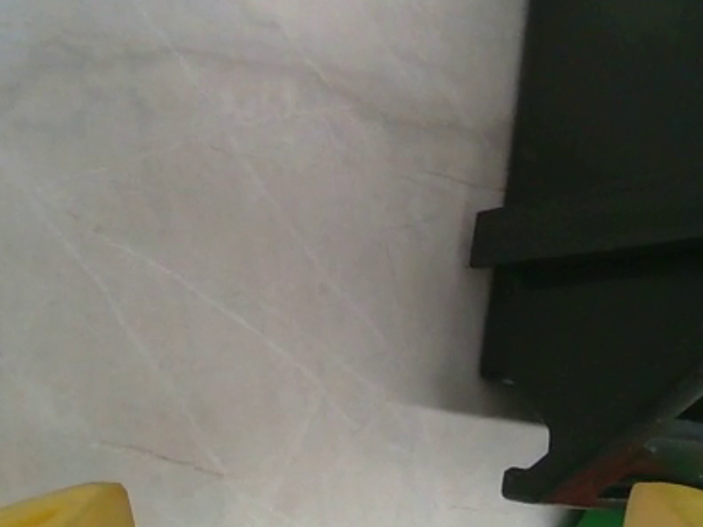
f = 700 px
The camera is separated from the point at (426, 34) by 0.171 m.
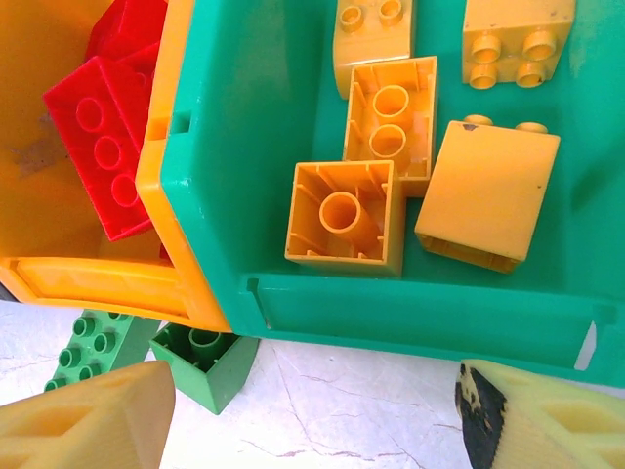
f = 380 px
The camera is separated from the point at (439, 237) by 0.115 m.
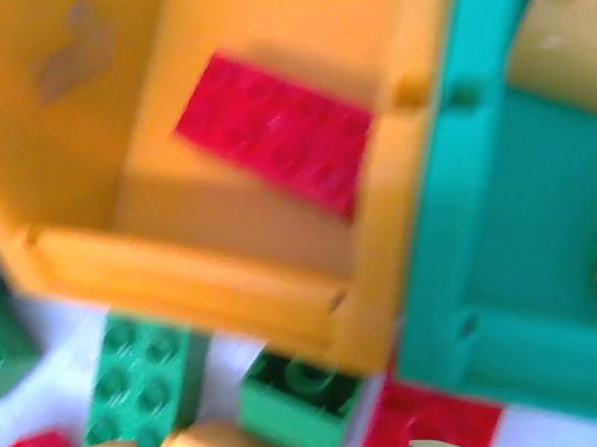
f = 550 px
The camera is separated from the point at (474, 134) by 0.099 m.
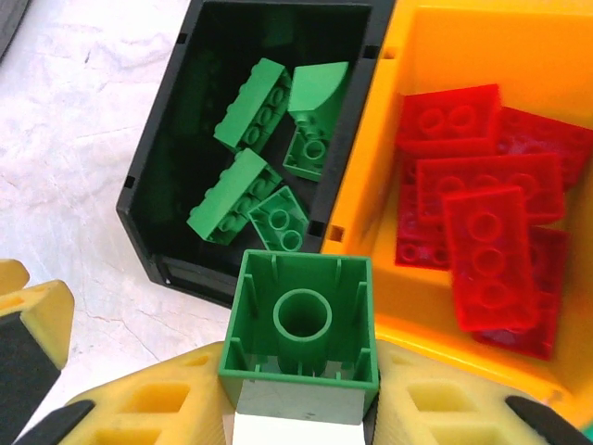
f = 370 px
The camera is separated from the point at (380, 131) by 0.163 m.
